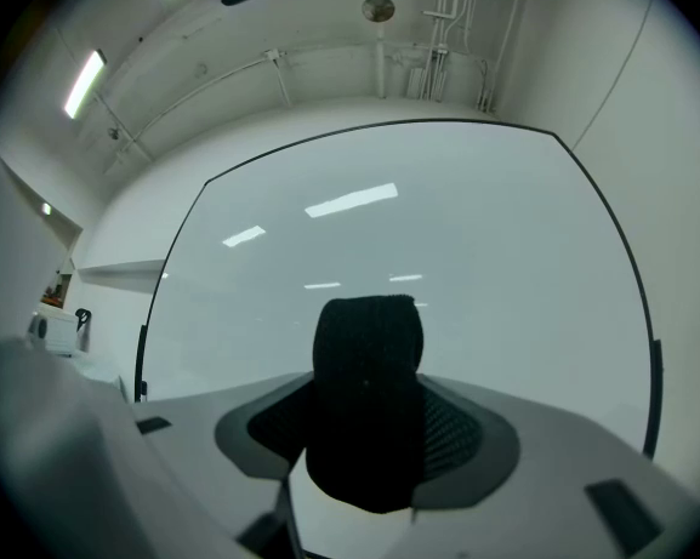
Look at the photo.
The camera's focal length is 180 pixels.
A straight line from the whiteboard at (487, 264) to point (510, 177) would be 7.9 inches long.
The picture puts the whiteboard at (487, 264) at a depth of 7.6 inches.
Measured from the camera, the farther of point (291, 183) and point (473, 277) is point (291, 183).
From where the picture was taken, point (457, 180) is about 10.1 inches away.
